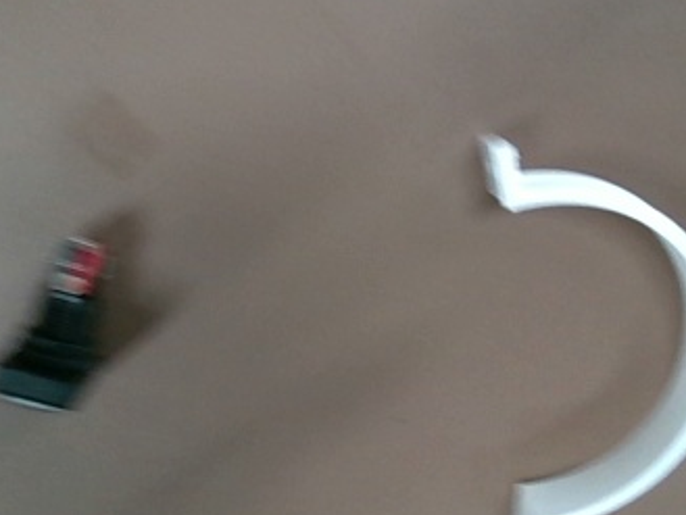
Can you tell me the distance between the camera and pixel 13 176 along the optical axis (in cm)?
31.8

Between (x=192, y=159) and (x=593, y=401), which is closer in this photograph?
(x=192, y=159)

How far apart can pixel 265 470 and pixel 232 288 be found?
0.088 m

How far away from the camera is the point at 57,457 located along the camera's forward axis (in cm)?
35.7

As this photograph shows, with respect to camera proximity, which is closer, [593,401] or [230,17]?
[230,17]

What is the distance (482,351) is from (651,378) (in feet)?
0.262

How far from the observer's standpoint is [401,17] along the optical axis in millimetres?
307

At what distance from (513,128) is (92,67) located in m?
0.165

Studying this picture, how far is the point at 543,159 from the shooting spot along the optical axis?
327 mm

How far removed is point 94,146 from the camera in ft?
1.036

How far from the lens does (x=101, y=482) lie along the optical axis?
0.362m

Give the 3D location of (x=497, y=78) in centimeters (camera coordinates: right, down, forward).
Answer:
(6.1, -7.0, 31.6)

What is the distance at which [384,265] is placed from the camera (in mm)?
338

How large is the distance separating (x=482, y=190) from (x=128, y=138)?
0.143 meters

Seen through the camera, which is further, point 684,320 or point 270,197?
point 684,320

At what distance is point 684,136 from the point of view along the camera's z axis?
0.327 m

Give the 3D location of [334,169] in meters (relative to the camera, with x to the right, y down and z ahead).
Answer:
(-0.003, -0.035, 0.324)

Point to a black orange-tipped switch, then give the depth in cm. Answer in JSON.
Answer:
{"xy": [63, 326], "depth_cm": 31.0}
